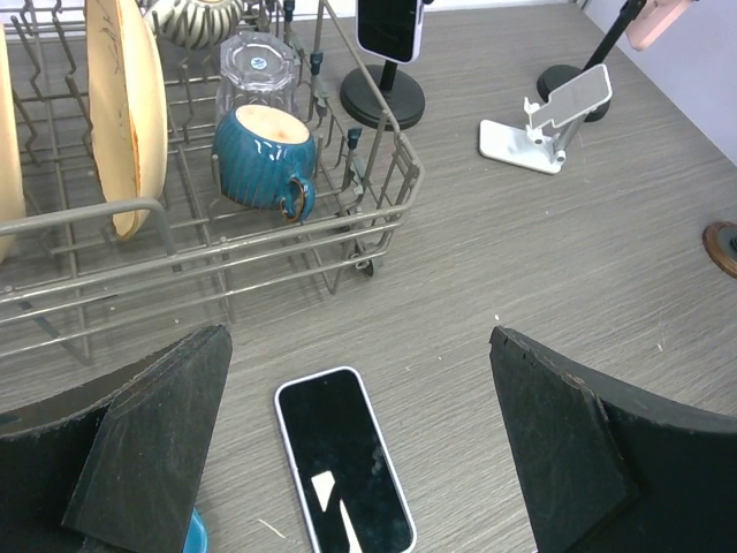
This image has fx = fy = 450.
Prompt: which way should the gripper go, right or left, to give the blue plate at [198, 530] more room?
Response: right

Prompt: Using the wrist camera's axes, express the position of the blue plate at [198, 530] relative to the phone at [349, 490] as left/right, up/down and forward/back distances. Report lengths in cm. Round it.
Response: left 10, then down 1, then back 4

